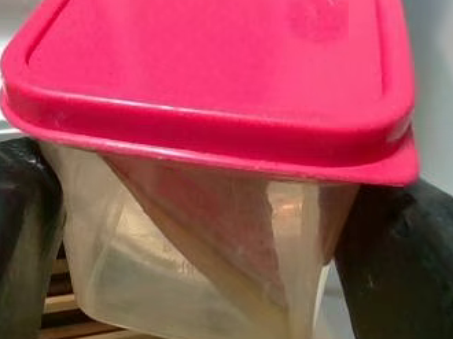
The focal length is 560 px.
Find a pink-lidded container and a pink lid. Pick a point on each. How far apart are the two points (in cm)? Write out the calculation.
Pink-lidded container: at (210, 78), depth ≈ 8.0 cm
Pink lid: at (228, 34), depth ≈ 9.1 cm
Gap across the image ≈ 0.9 cm
Depth gap = 9.1 - 8.0 = 1.1 cm
Straight-line distance = sqrt(gap across the image^2 + depth gap^2) = sqrt(0.9^2 + 1.1^2) = 1.4 cm
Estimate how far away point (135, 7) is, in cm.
10.0
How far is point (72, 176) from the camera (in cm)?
9.1
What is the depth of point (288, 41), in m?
0.089
